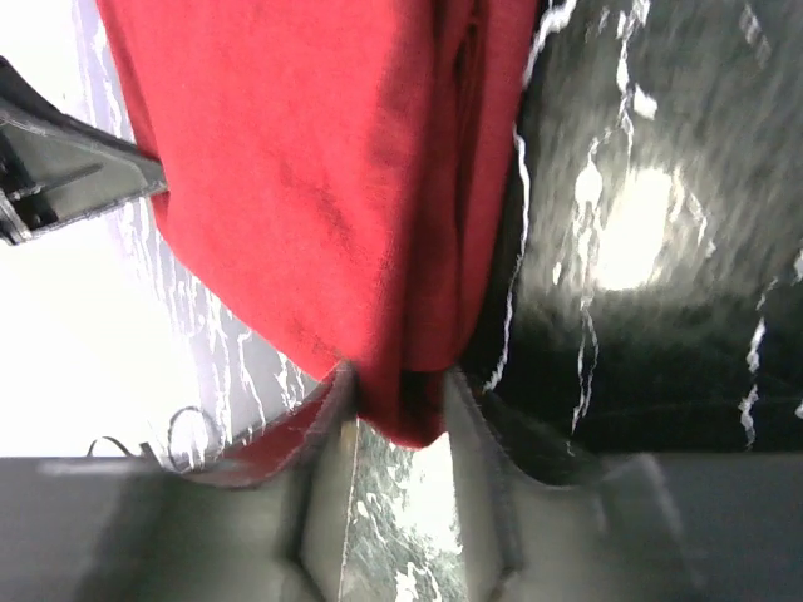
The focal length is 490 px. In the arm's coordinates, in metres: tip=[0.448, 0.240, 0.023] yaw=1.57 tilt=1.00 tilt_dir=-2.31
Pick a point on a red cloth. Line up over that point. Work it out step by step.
Red cloth: pixel (330, 137)
Where the gripper would land: (400, 370)
Error right in the picture ≈ -0.019 m
Error up in the picture ≈ 0.068 m
Picture right, in the arm's axes = (cos(yaw), sin(yaw)) = (cos(1.57), sin(1.57)) = (0.001, 1.000)
Picture up, in the arm's axes = (-sin(yaw), cos(yaw)) = (-1.000, 0.001)
Move = error right * picture right + error up * picture up = -0.019 * (0.001, 1.000) + 0.068 * (-1.000, 0.001) = (-0.068, -0.019) m
Target = tip + move = (0.448, 0.240) + (-0.068, -0.019) = (0.380, 0.221) m
Distance to move = sqrt((-0.068)^2 + (-0.019)^2) = 0.071 m
Lined up already (within 0.02 m)? 0.071 >= 0.02, so no
